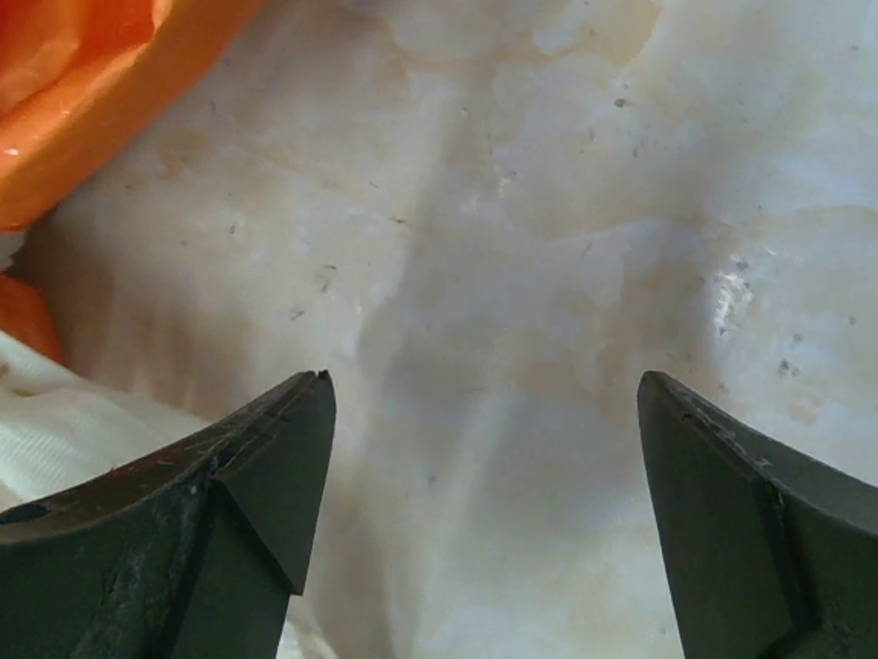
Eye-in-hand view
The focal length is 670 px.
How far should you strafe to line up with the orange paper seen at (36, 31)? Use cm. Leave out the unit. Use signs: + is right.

-8.3

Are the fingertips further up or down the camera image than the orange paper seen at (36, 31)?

down

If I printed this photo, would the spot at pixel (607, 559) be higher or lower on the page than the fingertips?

lower

